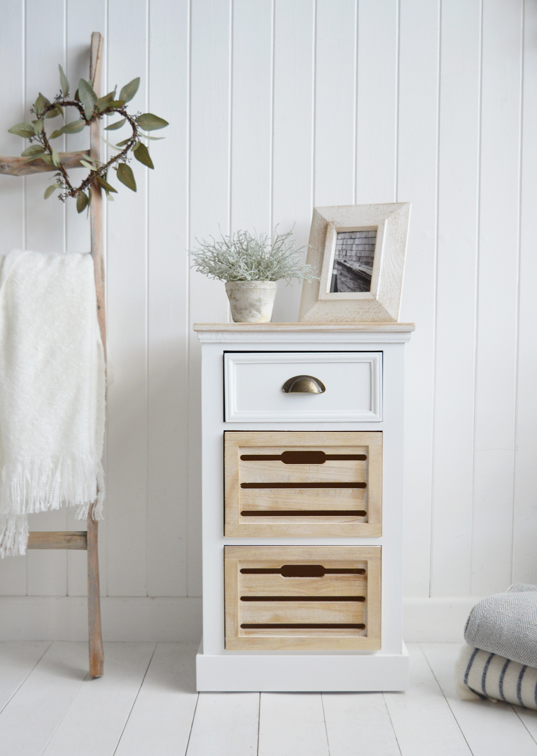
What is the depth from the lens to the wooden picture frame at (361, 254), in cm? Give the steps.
Opposite edges: (354, 205), (354, 322)
Actual size parallel to the image plane ≈ 30.0 cm
Size in pixels = 322 - 205 = 117 px
Focal length ≈ 570 px
Distance = focal length * actual size / size in pixels = 570 * 30.0 / 117 = 146.2 cm
